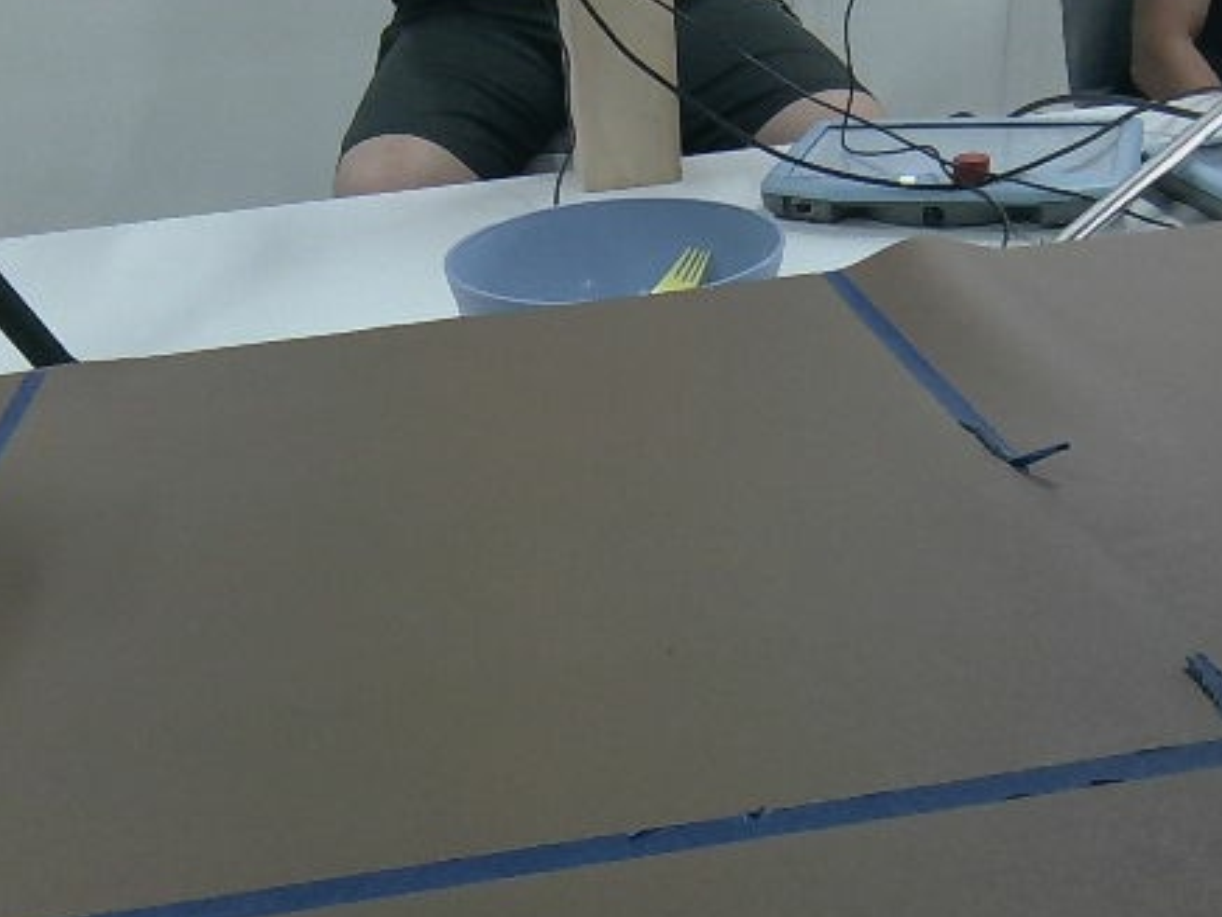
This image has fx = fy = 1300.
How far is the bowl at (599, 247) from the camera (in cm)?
76.2
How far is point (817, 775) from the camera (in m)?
0.343
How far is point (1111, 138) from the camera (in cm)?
109.0
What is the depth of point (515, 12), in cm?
145.9
